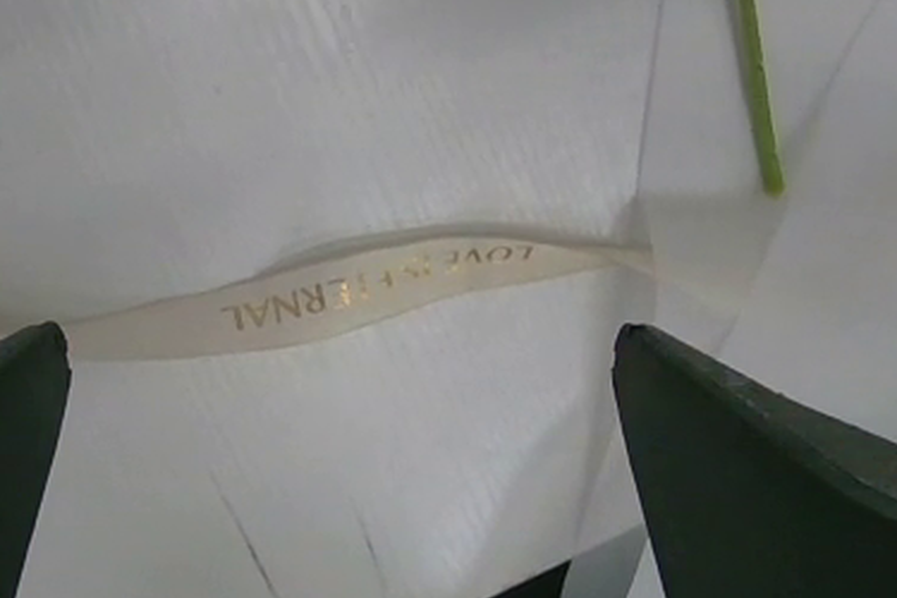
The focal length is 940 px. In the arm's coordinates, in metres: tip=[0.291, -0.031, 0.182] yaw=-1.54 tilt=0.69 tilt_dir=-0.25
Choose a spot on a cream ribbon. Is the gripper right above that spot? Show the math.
Cream ribbon: at (324, 297)
Going straight down, the gripper lands at: (231, 180)
Offset right in the image ~ 0.031 m
Offset up in the image ~ -0.042 m
Image right, in the arm's axes = (cos(yaw), sin(yaw)) = (cos(-1.54), sin(-1.54)) = (0.031, -1.000)
Image up, in the arm's axes = (-sin(yaw), cos(yaw)) = (1.000, 0.031)
Move = offset right * image right + offset up * image up = 0.031 * (0.031, -1.000) + (-0.042) * (1.000, 0.031) = (-0.041, -0.032) m
Target = tip + move = (0.291, -0.031) + (-0.041, -0.032) = (0.250, -0.063) m
Distance to move = sqrt((-0.041)**2 + (-0.032)**2) = 0.052 m
Lined up (within 0.02 m)? 0.052 >= 0.02, so no
